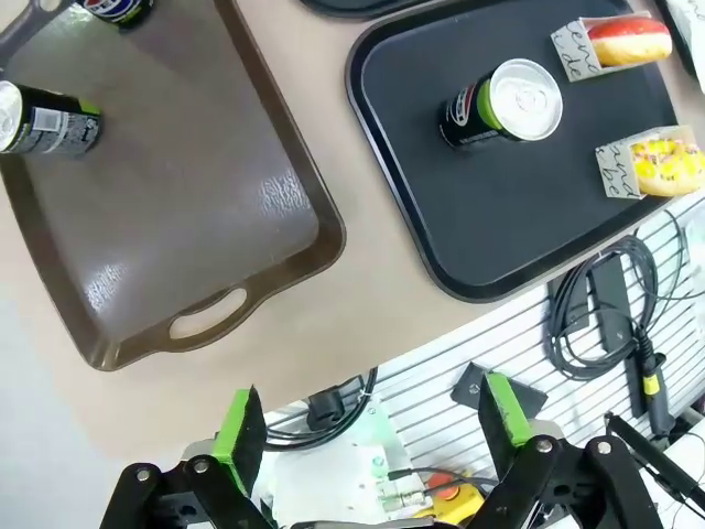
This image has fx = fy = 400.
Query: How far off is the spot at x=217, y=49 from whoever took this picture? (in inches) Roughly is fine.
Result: 12
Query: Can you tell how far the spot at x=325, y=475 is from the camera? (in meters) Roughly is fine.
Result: 0.47
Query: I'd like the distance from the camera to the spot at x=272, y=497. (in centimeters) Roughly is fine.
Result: 49
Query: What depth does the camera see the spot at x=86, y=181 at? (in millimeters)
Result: 310
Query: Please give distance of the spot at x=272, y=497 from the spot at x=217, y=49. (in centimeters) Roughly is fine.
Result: 54
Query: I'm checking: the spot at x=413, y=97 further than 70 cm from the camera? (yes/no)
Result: No.
